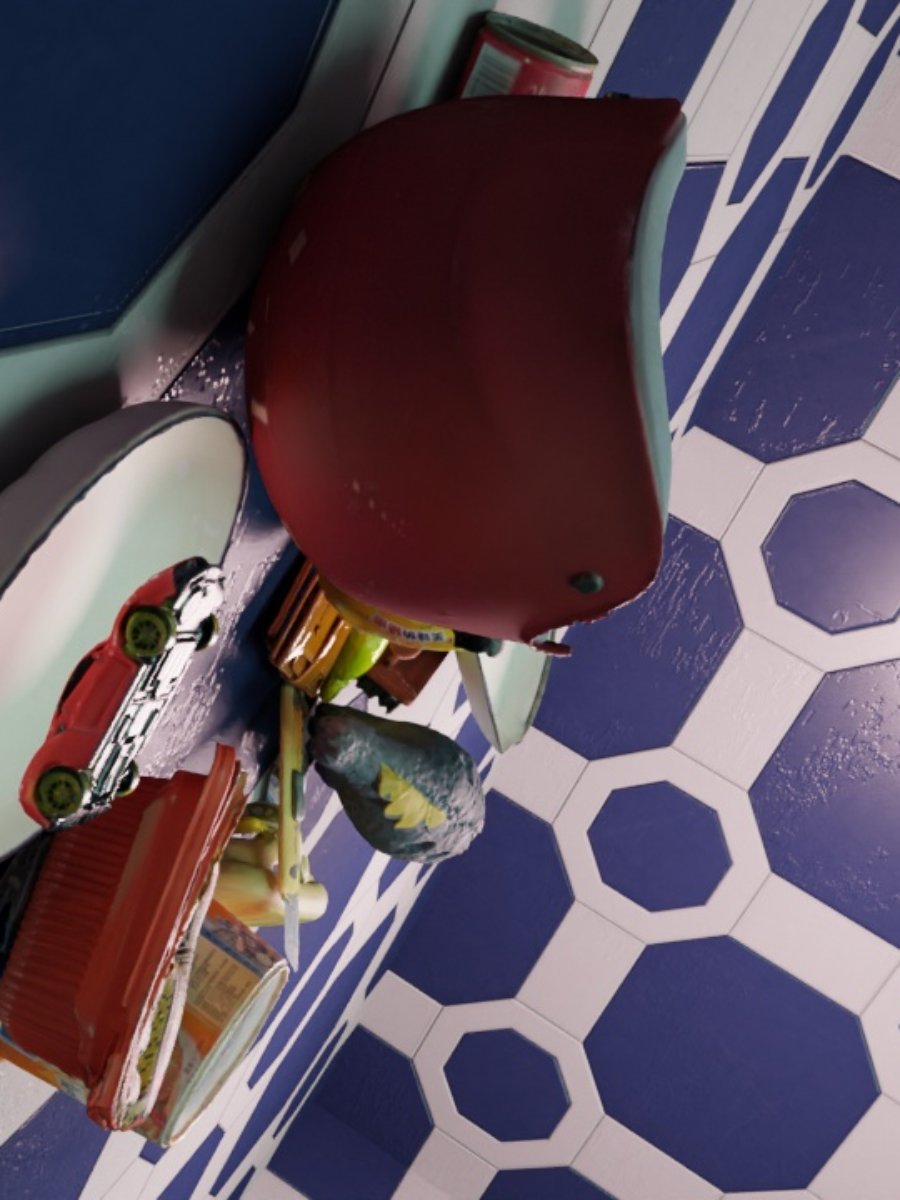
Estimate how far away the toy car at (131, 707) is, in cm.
52.2
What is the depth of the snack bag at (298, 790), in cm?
110.2
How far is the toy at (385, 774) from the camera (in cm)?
105.6
